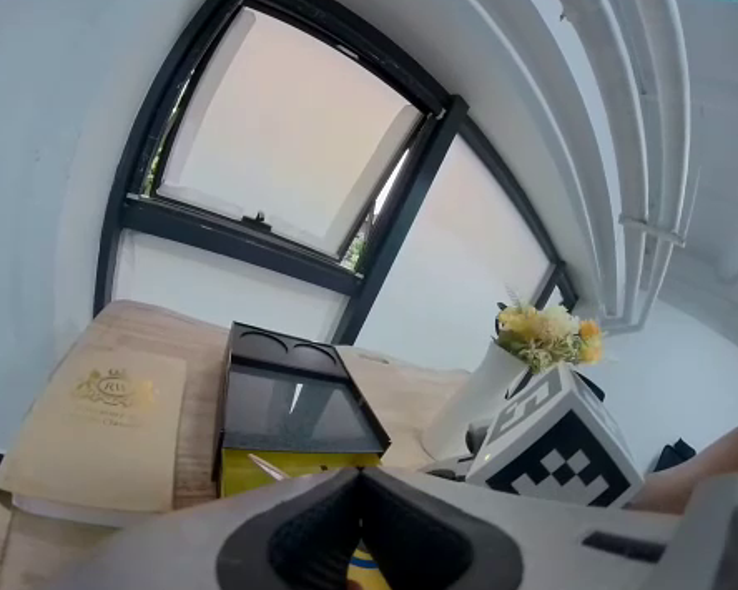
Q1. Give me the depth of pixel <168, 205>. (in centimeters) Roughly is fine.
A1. Estimated at 65 centimeters.

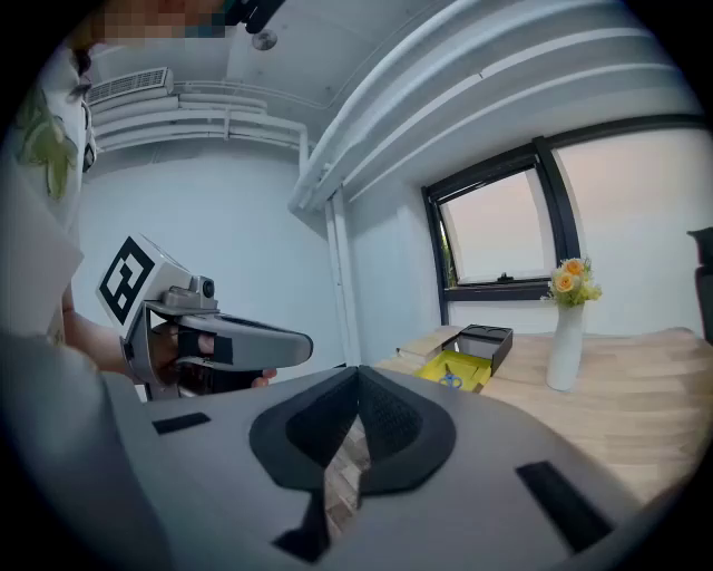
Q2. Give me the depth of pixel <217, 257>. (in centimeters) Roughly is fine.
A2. Estimated at 130 centimeters.

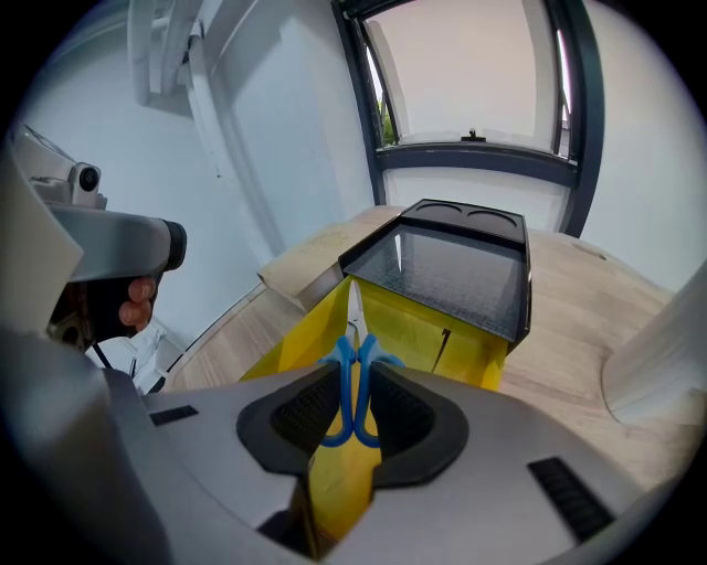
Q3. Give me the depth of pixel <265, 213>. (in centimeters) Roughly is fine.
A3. Estimated at 116 centimeters.

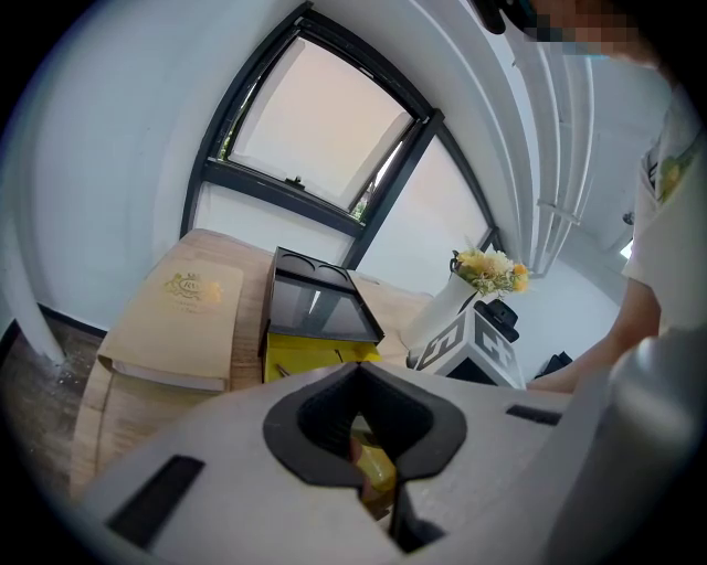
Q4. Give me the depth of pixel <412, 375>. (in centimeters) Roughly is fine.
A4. Estimated at 8 centimeters.

